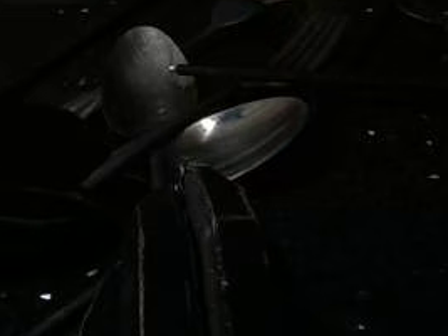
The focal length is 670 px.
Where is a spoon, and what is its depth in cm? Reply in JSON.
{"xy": [240, 133], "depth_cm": 24.7}
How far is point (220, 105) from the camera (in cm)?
28.1
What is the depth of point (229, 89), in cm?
29.5
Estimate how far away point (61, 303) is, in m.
0.214
